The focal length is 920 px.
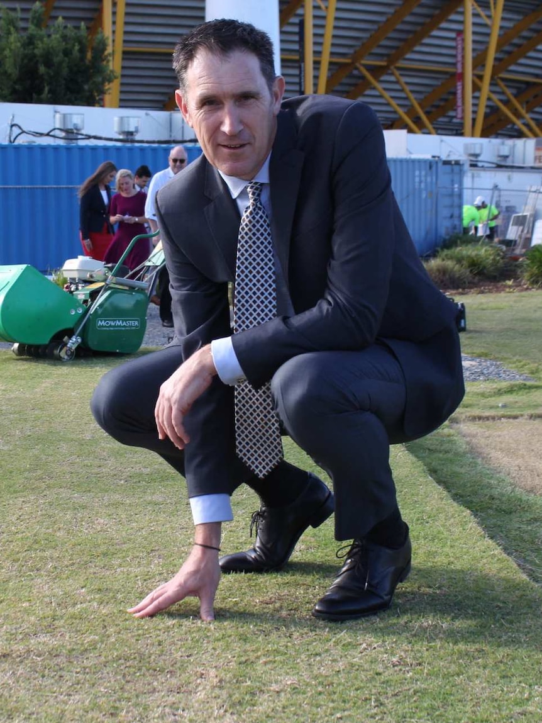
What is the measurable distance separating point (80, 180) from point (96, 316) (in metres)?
9.74

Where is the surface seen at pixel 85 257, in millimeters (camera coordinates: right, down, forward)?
(-1667, -934, 8242)

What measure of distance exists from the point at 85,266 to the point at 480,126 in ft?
88.0

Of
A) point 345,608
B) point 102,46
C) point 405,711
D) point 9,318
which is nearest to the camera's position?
point 405,711

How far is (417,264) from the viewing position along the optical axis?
263cm

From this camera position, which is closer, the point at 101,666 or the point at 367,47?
the point at 101,666

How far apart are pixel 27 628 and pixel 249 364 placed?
2.91 feet

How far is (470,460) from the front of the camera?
4.26 meters

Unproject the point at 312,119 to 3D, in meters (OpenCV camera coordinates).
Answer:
(0.11, -0.66, 2.51)

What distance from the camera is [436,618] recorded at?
7.86 ft

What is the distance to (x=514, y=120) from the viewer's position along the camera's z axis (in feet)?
121

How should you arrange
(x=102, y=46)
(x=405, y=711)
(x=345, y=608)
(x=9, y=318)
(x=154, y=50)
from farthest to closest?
1. (x=154, y=50)
2. (x=102, y=46)
3. (x=9, y=318)
4. (x=345, y=608)
5. (x=405, y=711)

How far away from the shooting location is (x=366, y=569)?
2.48 m

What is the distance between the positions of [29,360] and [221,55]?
18.2ft

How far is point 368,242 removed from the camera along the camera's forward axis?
2.41 meters

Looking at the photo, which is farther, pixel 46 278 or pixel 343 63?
pixel 343 63

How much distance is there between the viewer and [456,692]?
2.01 meters

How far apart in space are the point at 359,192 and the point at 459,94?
30839 mm

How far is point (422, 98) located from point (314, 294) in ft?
117

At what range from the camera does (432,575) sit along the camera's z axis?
2701mm

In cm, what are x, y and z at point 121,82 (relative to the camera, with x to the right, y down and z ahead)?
(-488, -908, 2978)

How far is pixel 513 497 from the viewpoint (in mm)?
3641

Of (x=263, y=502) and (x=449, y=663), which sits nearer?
(x=449, y=663)
